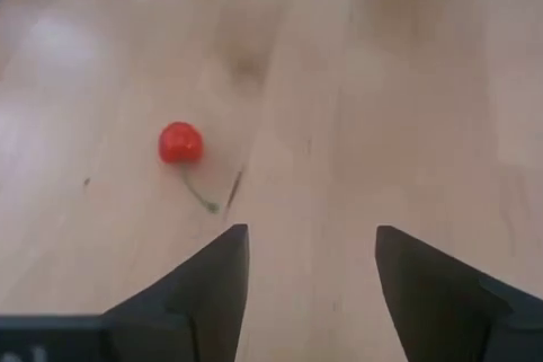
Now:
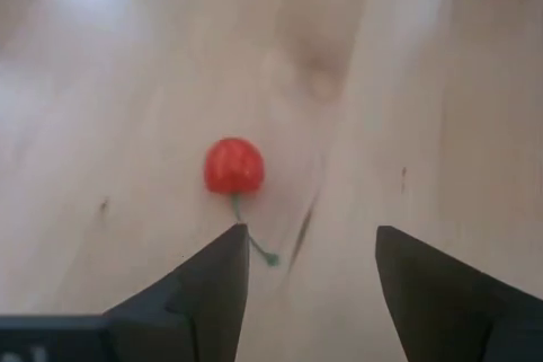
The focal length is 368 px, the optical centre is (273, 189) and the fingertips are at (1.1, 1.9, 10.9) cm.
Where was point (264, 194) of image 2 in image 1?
[205, 163]
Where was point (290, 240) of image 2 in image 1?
[225, 195]
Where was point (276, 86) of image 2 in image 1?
[213, 86]
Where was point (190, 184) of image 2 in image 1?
[148, 159]
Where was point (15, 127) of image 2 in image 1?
[12, 135]
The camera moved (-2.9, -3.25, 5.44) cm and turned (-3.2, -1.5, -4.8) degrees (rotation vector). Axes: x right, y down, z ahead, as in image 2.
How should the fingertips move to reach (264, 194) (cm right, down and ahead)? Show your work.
Same point in image 1: (205, 163)
Lens distortion: small
Corrected for the turn = (205, 163) rotated by (3.2, 1.5, 4.8) degrees = (218, 137)
Disparity in y = 137 - 194 = -57 px
Pixels from centre = 137 - 189 = -52 px
Depth = (focal length * move down - pixels from centre * move ahead) / disparity = (368 * (-3.25) - (-52) * 5.44) / (-57) = (-1196 - (-282.88)) / (-57) = -913.12 / (-57) = 16.0 cm
Right of the camera = (x - centre x) * depth / focal length = (264 - 273) * 16.0 / 368 = -0.4 cm
Down from the camera = (y - centre y) * depth / focal length = (194 - 189) * 16.0 / 368 = 0.2 cm
From the fingertips = (right, down, depth) - fingertips = (-0.4, 0.2, 16.0) - (1.1, 1.9, 10.9) = (-1.5, -1.7, 5.1) cm
If I closed now, would that point be between the fingertips? no
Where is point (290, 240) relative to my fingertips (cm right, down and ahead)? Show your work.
Same point in image 1: (225, 195)
Lens distortion: small
Corrected for the turn = (225, 195) rotated by (3.2, 1.5, 4.8) degrees = (235, 171)
Disparity in y = 171 - 240 = -69 px
Pixels from centre = 171 - 189 = -18 px
Depth = (focal length * move down - pixels from centre * move ahead) / disparity = (368 * (-3.25) - (-18) * 5.44) / (-69) = (-1196 - (-97.92)) / (-69) = -1098.08 / (-69) = 15.9 cm
Right of the camera = (x - centre x) * depth / focal length = (290 - 273) * 15.9 / 368 = 0.7 cm
Down from the camera = (y - centre y) * depth / focal length = (240 - 189) * 15.9 / 368 = 2.2 cm
From the fingertips = (right, down, depth) - fingertips = (0.7, 2.2, 15.9) - (1.1, 1.9, 10.9) = (-0.4, 0.3, 5.0) cm
If I closed now, would that point be between the fingertips? no
